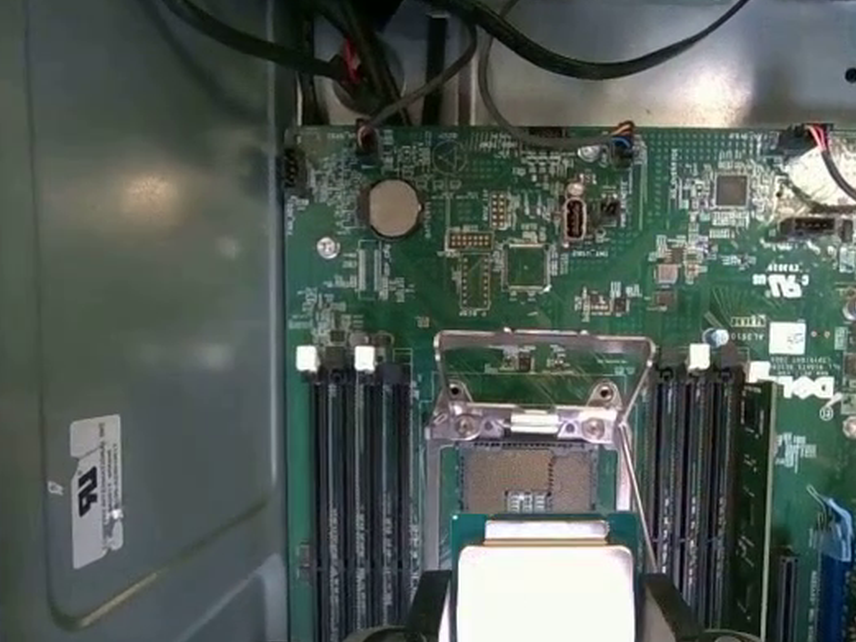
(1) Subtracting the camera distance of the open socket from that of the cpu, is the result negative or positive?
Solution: Negative.
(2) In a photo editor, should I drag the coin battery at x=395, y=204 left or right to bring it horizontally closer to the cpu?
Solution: Right.
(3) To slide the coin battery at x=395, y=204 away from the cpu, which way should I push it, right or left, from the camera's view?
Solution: Left.
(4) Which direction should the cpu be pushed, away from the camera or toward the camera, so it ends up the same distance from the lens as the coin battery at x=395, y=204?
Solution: Away from the camera.
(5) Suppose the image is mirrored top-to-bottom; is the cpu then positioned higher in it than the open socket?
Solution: Yes.
